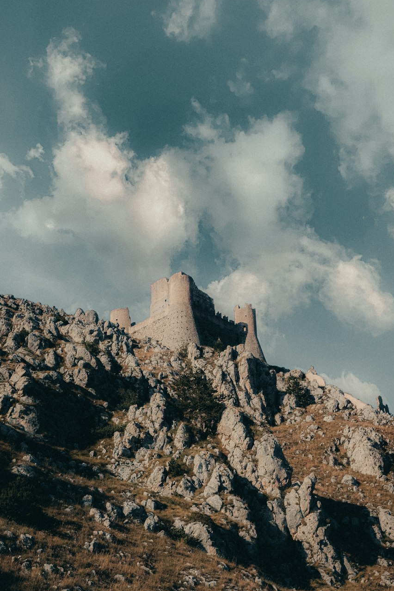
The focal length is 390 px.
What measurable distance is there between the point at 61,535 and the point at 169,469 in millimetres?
13973

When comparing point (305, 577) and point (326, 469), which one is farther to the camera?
point (326, 469)

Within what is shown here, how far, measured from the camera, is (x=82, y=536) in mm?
21947

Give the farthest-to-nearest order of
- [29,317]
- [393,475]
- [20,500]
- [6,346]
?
1. [29,317]
2. [6,346]
3. [393,475]
4. [20,500]

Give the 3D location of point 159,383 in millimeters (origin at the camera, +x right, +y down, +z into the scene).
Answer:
(-5009, 11804, 51539)

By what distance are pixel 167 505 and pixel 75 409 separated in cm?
1555

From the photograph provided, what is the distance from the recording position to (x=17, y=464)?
91.2 feet

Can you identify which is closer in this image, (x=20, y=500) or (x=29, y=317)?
(x=20, y=500)

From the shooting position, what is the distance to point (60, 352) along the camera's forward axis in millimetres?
49852

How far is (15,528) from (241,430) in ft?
78.2

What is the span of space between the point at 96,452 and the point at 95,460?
1.37 m

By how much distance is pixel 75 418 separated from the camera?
1574 inches

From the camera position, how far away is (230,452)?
3780cm

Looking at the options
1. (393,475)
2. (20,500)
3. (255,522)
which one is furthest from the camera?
(393,475)

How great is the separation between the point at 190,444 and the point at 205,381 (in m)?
12.1

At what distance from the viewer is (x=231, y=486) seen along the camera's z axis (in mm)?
31719

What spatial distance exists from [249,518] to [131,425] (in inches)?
608

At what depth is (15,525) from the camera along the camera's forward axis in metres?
20.4

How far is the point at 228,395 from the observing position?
52.9m

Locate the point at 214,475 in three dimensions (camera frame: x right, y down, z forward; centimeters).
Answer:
(140, 1498, 3234)

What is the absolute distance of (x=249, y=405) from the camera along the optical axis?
55.1m

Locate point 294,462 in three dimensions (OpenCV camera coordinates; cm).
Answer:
(1068, 1838, 4320)

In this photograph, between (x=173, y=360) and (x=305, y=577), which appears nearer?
(x=305, y=577)
